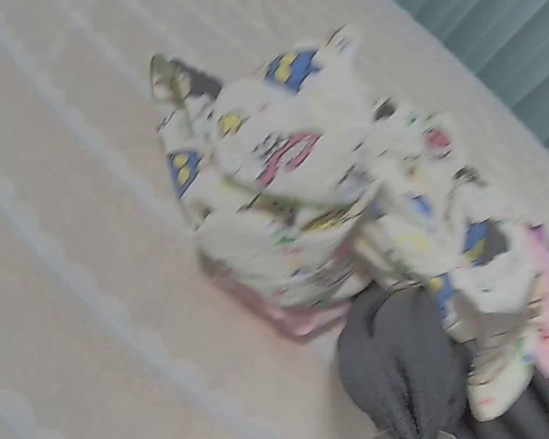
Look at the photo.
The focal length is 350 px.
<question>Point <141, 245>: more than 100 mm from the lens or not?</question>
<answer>yes</answer>
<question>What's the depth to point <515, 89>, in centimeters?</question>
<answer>about 116.7 cm</answer>
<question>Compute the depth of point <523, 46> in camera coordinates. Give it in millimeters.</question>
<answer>about 1074 mm</answer>
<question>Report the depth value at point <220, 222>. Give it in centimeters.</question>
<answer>about 21.6 cm</answer>
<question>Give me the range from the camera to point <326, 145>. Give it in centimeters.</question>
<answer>about 21.9 cm</answer>
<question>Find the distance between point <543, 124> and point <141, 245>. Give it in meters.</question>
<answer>about 1.537 m</answer>
